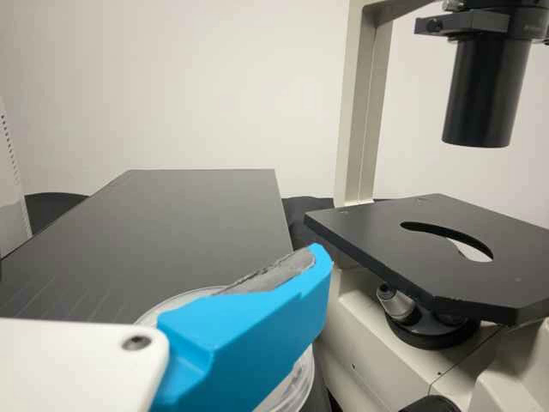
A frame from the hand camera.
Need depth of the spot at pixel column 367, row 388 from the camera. 0.348 meters.
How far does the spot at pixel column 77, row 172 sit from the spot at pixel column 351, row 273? 0.880 meters.
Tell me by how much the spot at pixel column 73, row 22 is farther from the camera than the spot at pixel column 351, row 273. 0.503 meters.
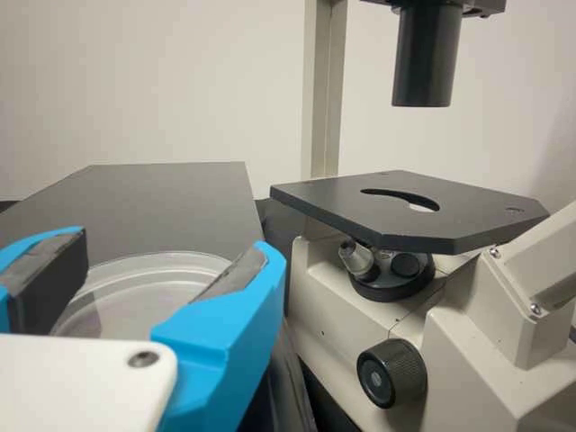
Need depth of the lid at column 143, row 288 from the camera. 0.219 meters.
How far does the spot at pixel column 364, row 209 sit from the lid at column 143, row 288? 0.173 meters.
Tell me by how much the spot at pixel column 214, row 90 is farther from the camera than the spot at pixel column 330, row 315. 0.522 meters.
